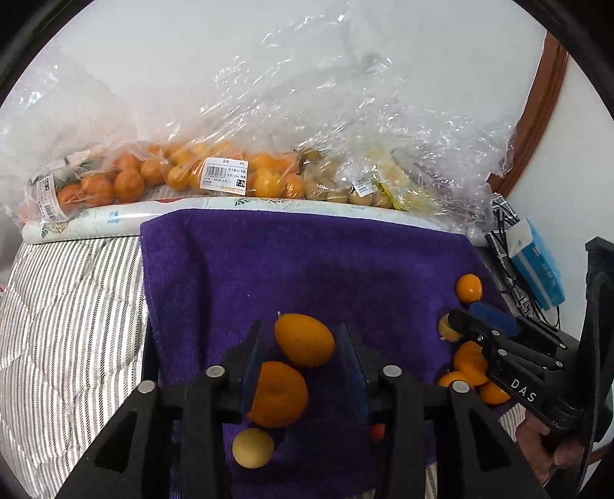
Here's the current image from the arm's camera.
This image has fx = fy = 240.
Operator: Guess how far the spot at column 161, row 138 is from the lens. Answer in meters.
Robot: 0.225
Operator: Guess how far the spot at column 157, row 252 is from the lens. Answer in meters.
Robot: 0.143
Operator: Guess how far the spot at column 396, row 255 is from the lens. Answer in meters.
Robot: 0.234
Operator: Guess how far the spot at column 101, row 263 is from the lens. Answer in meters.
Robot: 0.165
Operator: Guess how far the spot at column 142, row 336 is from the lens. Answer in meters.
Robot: 0.143
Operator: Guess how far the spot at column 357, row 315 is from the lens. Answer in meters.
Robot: 0.188
